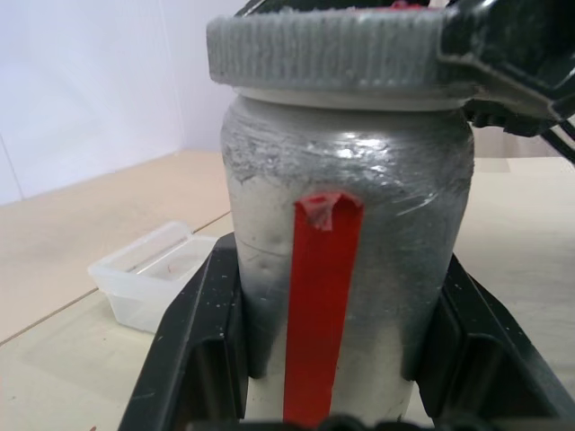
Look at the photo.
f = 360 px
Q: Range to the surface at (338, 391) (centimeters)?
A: 6.8 cm
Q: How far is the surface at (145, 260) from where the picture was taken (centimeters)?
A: 29.3 cm
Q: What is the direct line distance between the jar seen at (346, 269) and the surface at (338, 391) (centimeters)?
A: 2.8 cm
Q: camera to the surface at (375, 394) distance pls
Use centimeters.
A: 7.0 cm
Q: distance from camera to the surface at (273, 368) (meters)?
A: 0.070 m
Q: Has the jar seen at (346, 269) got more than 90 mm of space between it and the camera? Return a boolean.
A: False
